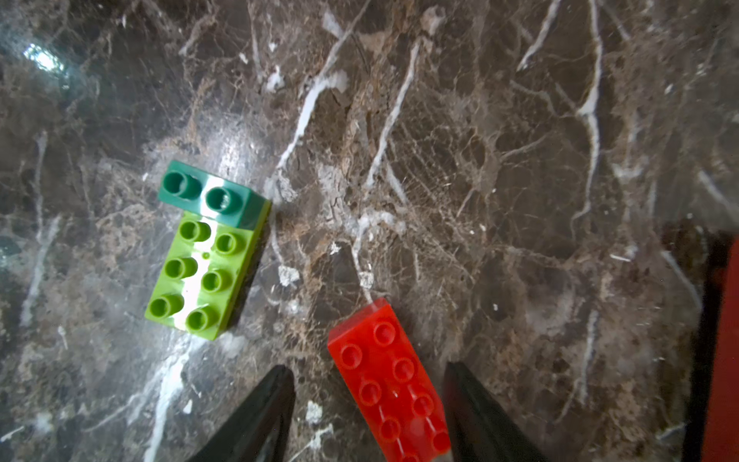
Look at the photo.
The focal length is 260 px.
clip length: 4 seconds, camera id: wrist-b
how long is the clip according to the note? 4 seconds
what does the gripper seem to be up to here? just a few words picking up a red brick
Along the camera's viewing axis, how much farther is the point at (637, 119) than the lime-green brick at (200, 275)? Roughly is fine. Around 4 centimetres
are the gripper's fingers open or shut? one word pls open
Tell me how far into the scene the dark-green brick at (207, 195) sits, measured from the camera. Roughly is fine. Around 10 centimetres
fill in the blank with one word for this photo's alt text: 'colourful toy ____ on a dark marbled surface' bricks
